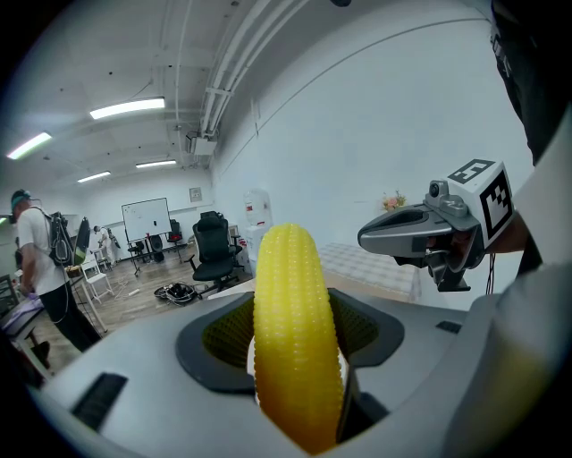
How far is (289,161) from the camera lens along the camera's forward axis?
128.3 cm

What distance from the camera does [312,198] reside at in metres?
1.144

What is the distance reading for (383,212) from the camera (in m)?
0.703

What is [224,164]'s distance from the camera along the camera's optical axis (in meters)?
3.119

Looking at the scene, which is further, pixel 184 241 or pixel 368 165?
pixel 184 241

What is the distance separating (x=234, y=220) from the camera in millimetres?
3138

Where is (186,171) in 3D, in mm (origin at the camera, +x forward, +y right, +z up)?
(4252, -3831, 2100)

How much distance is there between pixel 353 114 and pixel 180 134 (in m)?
4.023

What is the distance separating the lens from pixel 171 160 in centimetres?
301.2

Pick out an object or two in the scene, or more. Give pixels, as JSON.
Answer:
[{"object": "corn cob", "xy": [292, 333]}]

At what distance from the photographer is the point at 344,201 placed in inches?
35.80

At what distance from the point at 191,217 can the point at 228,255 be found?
13.156 feet

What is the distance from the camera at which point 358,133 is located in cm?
71.4

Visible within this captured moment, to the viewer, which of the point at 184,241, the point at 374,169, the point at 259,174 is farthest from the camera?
the point at 184,241

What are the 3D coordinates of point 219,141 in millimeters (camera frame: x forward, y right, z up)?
(3297, -1950, 2443)

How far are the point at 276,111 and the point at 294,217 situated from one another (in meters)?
1.234

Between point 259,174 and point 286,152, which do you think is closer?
point 286,152

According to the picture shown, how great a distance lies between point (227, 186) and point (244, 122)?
1.665m
